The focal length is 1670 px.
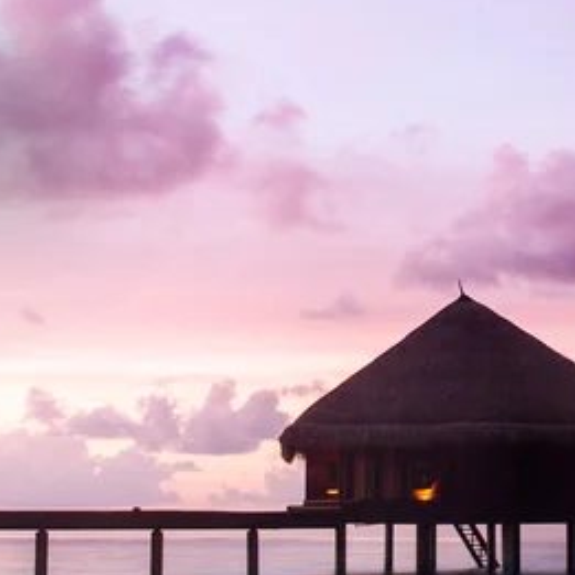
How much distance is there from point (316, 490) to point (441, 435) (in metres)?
5.18

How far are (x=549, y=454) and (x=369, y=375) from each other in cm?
642

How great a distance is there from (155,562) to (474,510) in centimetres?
1321

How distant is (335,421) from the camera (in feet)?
168

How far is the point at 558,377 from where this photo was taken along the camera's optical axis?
53.8m

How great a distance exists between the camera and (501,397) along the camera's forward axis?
51598 millimetres

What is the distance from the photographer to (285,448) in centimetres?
5225

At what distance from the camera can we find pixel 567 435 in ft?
167

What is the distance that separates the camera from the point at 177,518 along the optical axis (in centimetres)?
5036

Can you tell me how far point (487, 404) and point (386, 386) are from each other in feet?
11.2

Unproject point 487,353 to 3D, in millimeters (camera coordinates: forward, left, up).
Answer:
(54095, -6524, -2168)

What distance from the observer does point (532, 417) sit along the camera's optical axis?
51.3 metres

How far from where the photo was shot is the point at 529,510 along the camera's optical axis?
166ft

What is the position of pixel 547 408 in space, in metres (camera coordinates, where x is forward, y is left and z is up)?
(51.81, -8.10, -3.79)

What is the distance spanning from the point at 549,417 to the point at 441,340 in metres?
5.12

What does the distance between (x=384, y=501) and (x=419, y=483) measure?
1225mm

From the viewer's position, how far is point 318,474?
176 ft

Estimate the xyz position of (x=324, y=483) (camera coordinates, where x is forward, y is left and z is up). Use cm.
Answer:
(5359, -121, -629)
